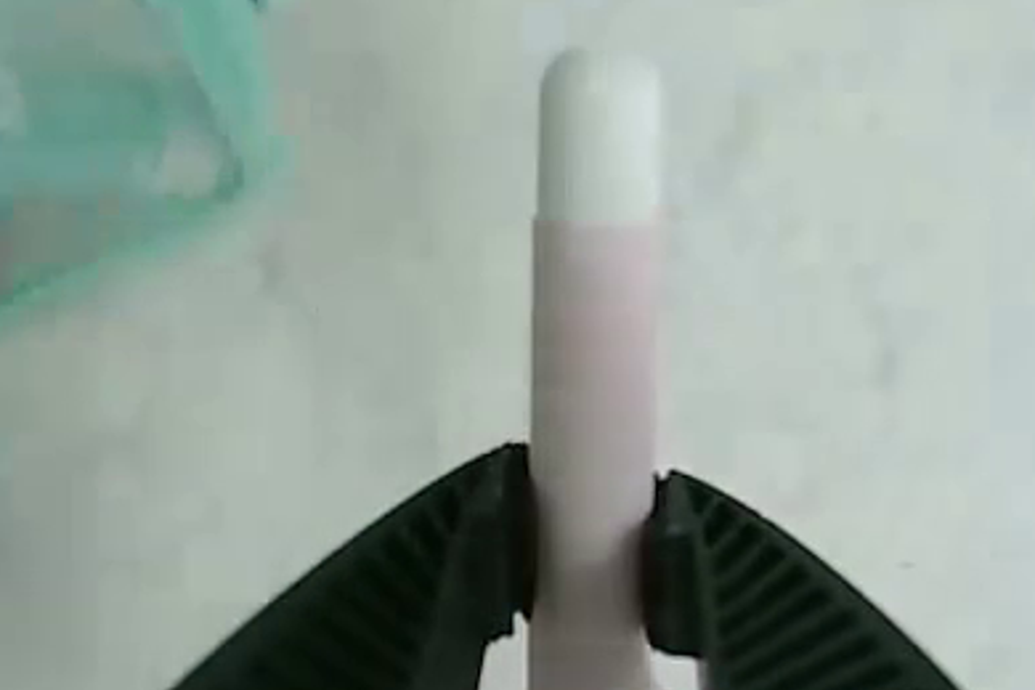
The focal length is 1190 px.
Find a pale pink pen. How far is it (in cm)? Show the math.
Location: (601, 282)
Edges: (534, 496), (653, 497)
Span in the image = √((653 - 534)² + (497 - 496)²) = 119 px
Actual span ≈ 1.3 cm
Depth = focal length × actual span / span in the image = 1190 × 1.3 / 119 = 13.0 cm
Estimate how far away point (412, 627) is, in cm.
10.6
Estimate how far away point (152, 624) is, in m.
0.208
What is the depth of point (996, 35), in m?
0.237
